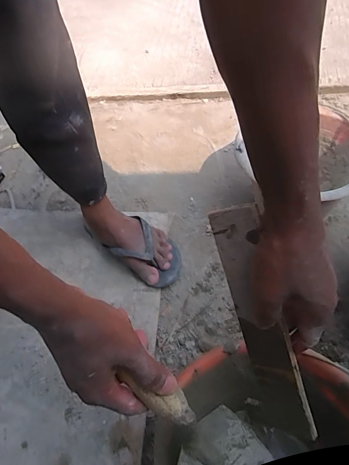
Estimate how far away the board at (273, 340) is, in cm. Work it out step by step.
Edges: (233, 206), (296, 436)
True size ≈ 22.7 cm
Size in pixels = √((296 − 233)² + (436 − 206)²) = 238 px
Focal length ≈ 340 px
Distance = focal length × true size / size in pixels = 340 × 22.7 / 238 = 32.4 cm
